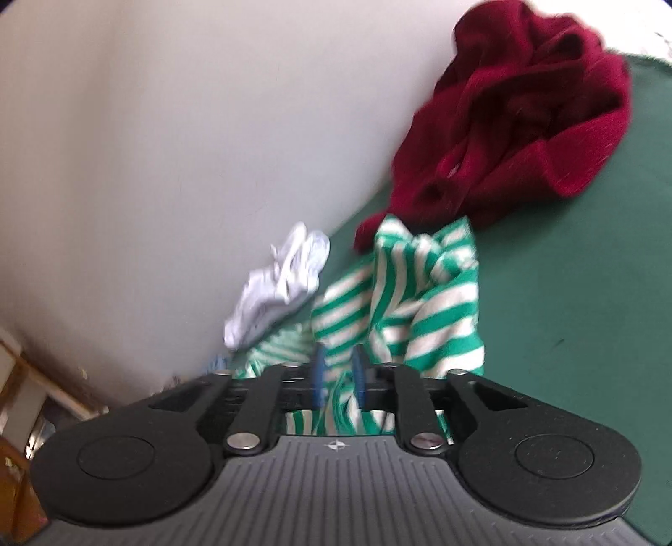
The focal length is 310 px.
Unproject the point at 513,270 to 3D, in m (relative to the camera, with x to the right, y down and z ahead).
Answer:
(0.121, -0.003, 0.189)

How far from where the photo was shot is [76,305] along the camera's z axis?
32.68 inches

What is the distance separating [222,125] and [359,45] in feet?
0.796

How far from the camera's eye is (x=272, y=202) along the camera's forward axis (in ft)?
1.732

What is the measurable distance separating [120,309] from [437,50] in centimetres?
101.8

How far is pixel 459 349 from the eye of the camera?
0.163 m

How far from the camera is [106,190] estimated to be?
51.4 centimetres

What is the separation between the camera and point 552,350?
0.440ft

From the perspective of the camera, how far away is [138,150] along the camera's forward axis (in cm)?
45.8

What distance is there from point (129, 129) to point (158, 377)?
101.7 centimetres

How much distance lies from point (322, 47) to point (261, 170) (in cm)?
22.5

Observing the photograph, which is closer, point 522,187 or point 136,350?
point 522,187

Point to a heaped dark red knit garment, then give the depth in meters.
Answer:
[521,122], 0.195 meters

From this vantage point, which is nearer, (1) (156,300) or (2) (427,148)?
(2) (427,148)

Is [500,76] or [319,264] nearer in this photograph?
[500,76]

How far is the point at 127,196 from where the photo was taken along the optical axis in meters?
0.526

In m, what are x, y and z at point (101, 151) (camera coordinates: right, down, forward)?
(-0.458, -0.243, 0.451)

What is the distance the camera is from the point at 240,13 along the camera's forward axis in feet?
1.011
